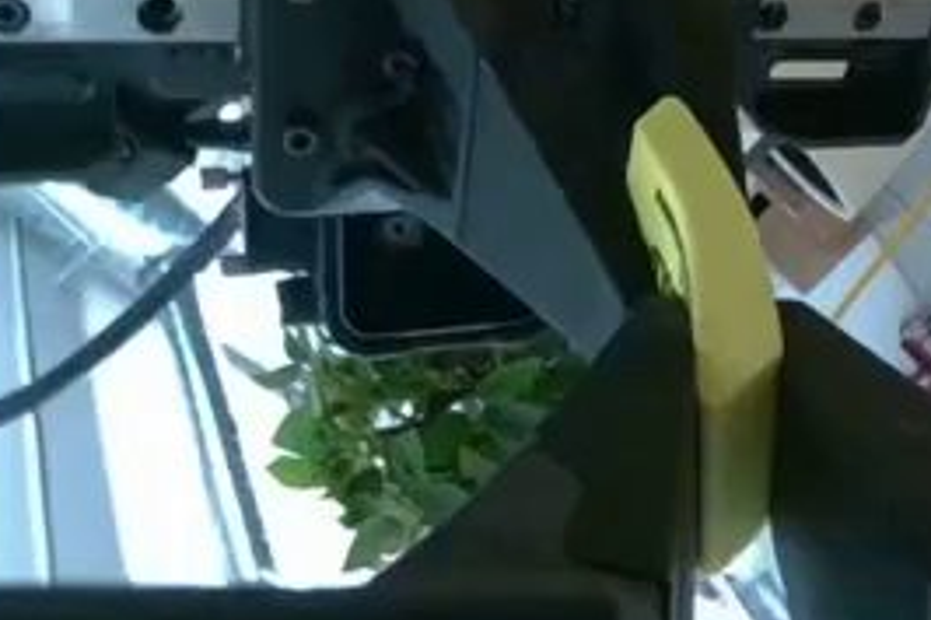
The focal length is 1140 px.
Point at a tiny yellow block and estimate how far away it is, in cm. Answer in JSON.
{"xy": [705, 341], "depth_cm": 9.6}
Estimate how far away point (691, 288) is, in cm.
10.1
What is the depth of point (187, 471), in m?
3.596
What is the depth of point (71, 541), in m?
3.120
